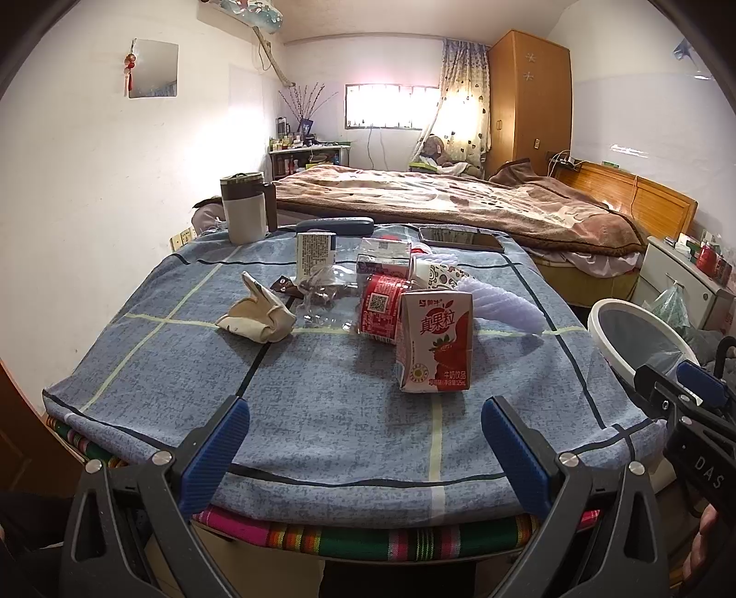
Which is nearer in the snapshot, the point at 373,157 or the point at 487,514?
the point at 487,514

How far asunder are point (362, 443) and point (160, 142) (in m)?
1.711

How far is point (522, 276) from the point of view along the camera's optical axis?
14.36 inches

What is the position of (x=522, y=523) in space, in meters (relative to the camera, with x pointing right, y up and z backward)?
(0.092, -0.119, -0.113)

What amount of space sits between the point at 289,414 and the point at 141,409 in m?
0.136

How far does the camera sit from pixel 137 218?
3.321 ft

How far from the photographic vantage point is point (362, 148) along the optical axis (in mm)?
2546

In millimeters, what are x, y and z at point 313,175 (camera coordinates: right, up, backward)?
(-292, 817, -1466)

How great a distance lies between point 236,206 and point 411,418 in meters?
0.454

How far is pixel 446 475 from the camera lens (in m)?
0.139

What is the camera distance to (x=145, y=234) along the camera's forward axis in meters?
1.096

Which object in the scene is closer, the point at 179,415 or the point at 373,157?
the point at 179,415

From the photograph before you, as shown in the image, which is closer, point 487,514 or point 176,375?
point 487,514

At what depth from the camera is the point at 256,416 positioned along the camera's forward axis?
0.190 metres

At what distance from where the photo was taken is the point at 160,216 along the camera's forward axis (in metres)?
1.175

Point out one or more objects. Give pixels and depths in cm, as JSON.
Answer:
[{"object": "table", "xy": [322, 437], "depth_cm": 17.7}]

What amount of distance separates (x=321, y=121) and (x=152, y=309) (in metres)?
2.906

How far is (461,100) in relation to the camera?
2.053 m
